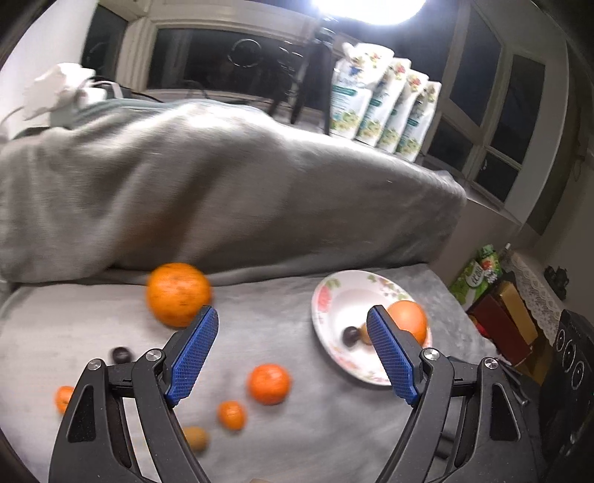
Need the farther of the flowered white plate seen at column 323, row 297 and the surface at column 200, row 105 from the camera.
flowered white plate seen at column 323, row 297

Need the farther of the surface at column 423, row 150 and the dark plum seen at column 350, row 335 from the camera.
surface at column 423, row 150

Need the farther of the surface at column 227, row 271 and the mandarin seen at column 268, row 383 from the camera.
surface at column 227, row 271

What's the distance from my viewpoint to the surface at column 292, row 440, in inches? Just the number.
6.2

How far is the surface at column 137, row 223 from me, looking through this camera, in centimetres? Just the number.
19.5

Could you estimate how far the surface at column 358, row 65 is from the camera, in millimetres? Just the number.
337

